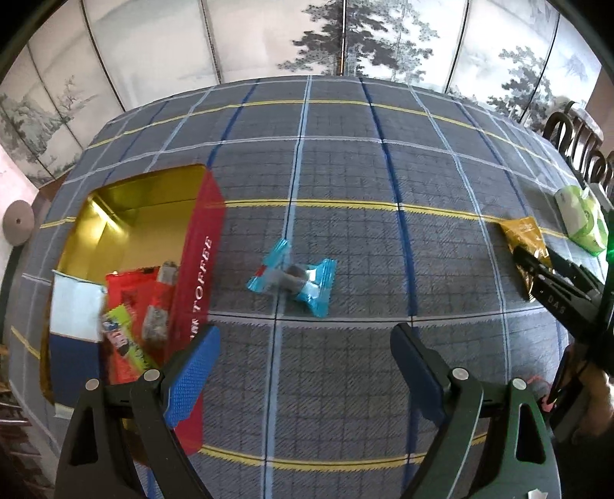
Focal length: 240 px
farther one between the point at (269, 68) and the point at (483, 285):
point at (269, 68)
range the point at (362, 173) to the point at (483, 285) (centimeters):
16.6
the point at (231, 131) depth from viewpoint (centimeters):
27.9
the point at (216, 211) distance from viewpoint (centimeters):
19.1
